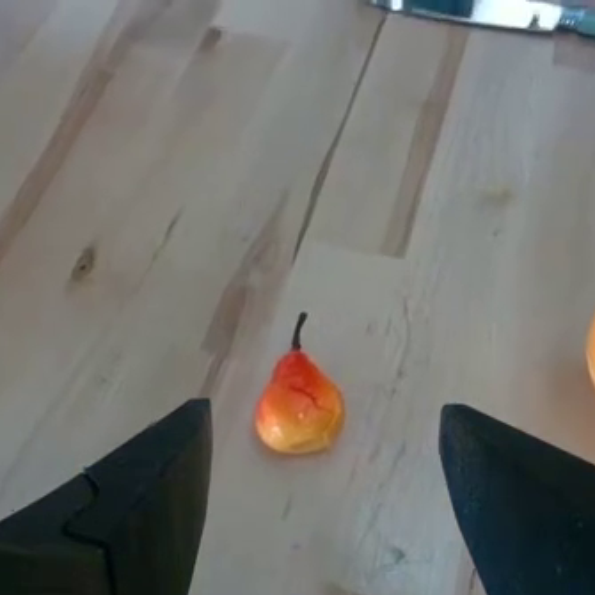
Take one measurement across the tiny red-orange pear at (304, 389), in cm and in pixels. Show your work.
Actual span ≈ 2.6 cm
Edges: (273, 374), (343, 408)
Span in the image = √((343 - 273)² + (408 - 374)²) = 78 px
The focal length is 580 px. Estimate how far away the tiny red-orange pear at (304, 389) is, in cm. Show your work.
Distance from the camera = focal length · actual span / span in the image = 580 · 2.6 / 78 = 19.3 cm
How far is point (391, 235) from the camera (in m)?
0.244
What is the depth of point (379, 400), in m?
0.213
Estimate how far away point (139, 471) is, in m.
0.076
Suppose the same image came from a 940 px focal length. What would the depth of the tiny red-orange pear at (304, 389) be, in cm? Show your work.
Distance from the camera = focal length · actual span / span in the image = 940 · 2.6 / 78 = 31.3 cm
